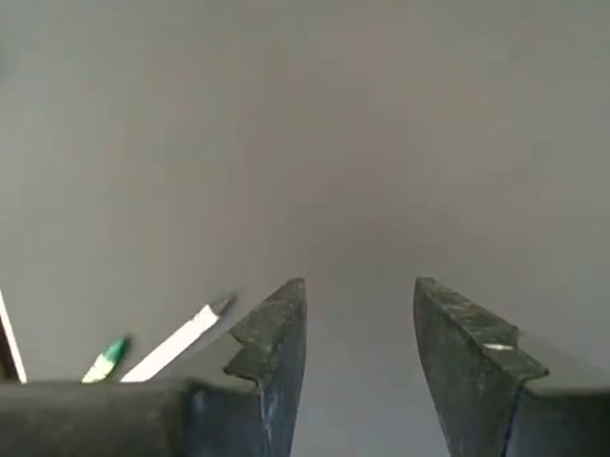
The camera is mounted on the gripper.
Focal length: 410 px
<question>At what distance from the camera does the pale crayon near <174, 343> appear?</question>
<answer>21.0 cm</answer>
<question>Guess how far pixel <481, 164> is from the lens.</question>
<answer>17.7 cm</answer>
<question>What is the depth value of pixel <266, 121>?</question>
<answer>19.8 cm</answer>
